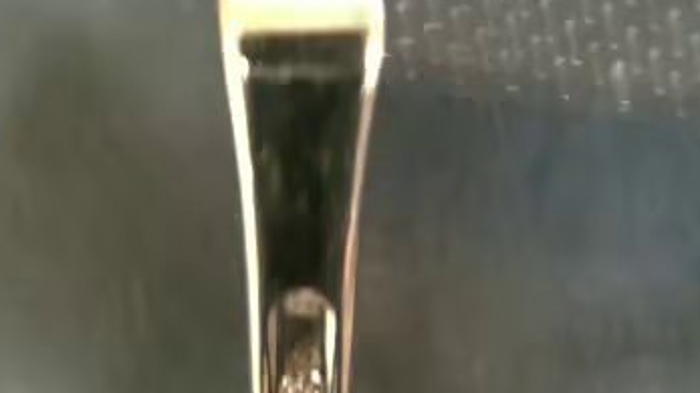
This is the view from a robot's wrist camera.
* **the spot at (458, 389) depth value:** 305 mm
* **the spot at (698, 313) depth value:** 305 mm
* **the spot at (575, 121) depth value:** 348 mm
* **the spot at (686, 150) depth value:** 334 mm
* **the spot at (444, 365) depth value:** 310 mm
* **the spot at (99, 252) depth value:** 328 mm
